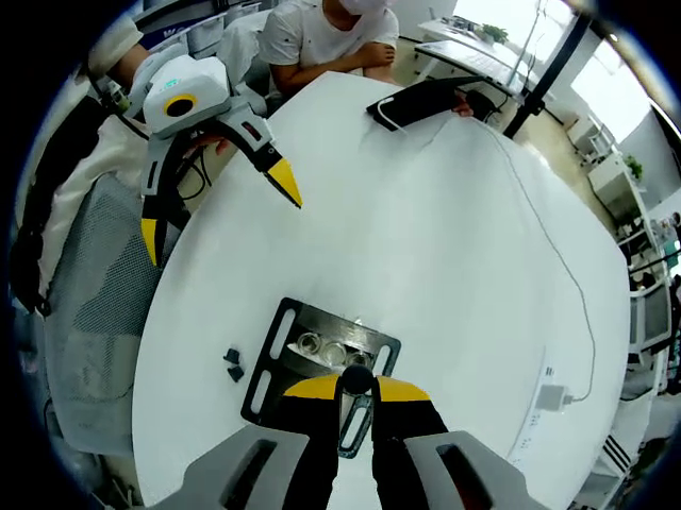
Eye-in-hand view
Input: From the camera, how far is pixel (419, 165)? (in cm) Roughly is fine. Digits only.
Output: 31
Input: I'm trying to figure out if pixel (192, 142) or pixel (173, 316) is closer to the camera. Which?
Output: pixel (192, 142)
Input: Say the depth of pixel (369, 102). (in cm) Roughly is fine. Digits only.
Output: 35
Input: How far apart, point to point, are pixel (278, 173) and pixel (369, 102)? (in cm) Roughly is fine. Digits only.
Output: 31
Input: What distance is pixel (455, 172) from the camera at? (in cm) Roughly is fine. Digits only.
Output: 32
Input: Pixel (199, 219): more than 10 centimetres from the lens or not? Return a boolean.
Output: true
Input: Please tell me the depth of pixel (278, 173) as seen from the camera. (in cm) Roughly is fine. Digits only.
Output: 18
